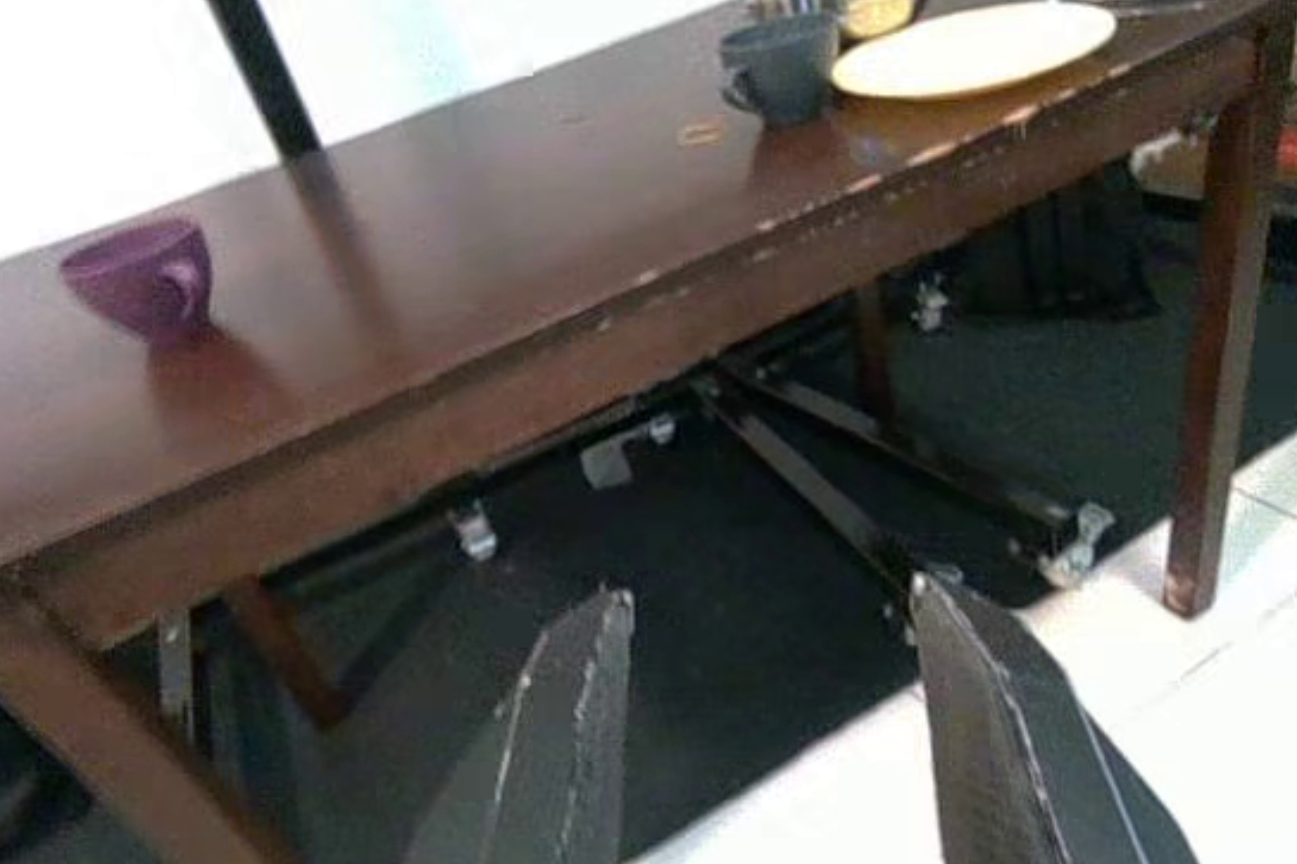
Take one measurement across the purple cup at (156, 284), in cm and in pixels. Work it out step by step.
Real size ≈ 7.5 cm
Endpoints: (88, 308), (210, 267)
Size in the image = √((210 - 88)² + (308 - 267)²) = 129 px
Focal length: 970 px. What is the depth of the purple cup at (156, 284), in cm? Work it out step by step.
Distance from the camera = focal length × real size / size in the image = 970 × 7.5 / 129 = 56.4 cm
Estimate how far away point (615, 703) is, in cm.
9.9
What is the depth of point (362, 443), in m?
0.505
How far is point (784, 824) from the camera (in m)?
0.958
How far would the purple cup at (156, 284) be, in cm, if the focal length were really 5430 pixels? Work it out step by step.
Distance from the camera = focal length × real size / size in the image = 5430 × 7.5 / 129 = 315.7 cm
